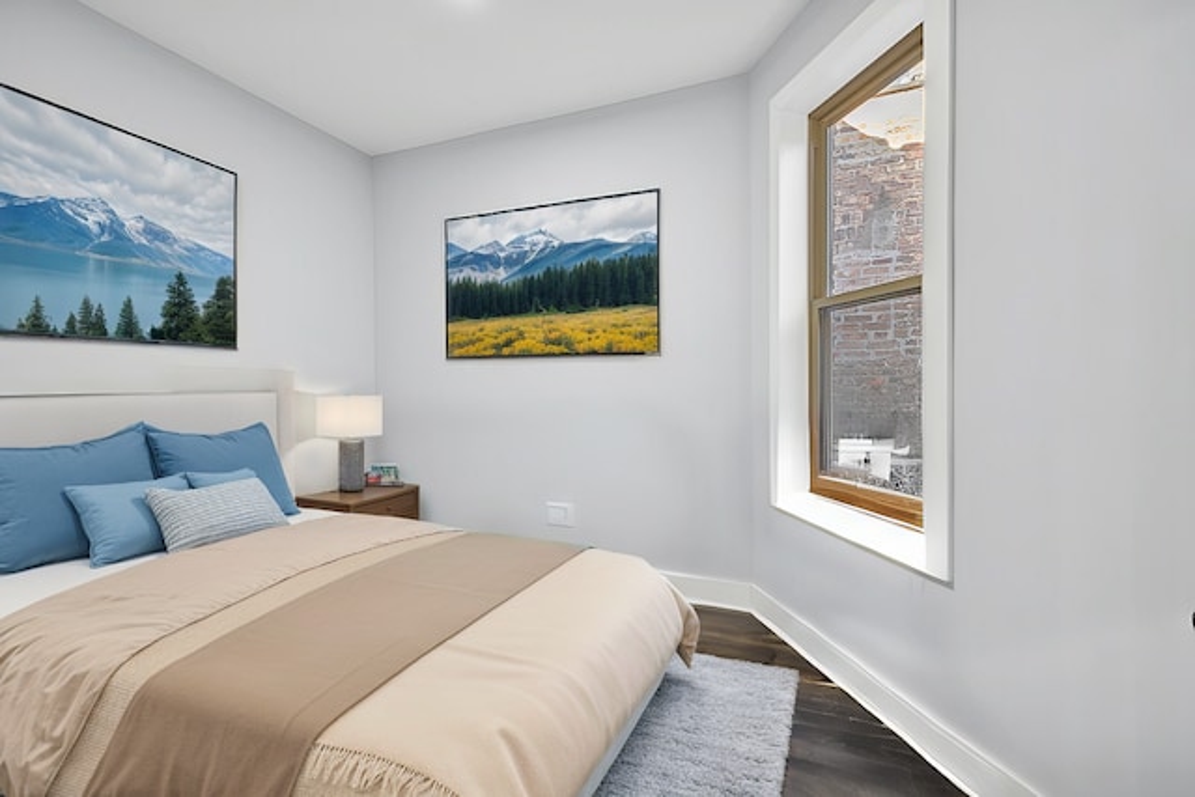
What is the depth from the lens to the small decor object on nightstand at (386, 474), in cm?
385.0
